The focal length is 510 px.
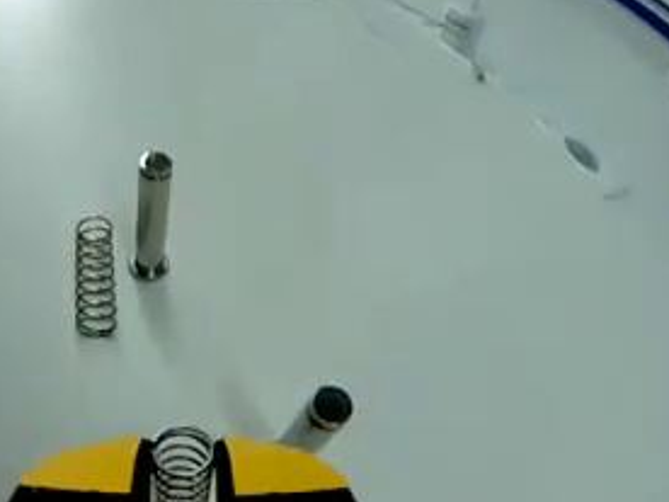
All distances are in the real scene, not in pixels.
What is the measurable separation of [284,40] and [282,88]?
7.7 centimetres

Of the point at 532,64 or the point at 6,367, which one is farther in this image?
the point at 532,64

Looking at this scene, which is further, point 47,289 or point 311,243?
point 311,243

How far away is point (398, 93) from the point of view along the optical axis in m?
0.369

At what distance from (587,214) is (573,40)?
480 millimetres

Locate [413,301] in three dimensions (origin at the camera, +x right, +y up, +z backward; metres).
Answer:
(0.038, -0.024, -0.237)

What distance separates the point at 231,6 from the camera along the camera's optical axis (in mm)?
400

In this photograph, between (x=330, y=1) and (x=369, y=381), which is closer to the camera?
(x=369, y=381)

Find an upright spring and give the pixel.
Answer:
(183,486)

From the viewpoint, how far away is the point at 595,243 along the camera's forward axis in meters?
0.320

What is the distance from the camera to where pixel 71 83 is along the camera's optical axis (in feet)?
0.878

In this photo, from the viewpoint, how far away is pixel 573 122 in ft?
1.469

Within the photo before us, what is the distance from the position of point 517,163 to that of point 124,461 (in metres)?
0.335

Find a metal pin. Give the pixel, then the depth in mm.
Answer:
[318,415], 123 mm

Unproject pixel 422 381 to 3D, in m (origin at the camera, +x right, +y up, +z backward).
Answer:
(0.039, -0.055, -0.209)

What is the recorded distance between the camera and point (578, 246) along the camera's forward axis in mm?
312

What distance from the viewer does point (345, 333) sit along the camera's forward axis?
214mm

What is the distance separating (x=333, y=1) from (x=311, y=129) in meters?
0.244

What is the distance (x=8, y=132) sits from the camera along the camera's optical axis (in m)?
0.226
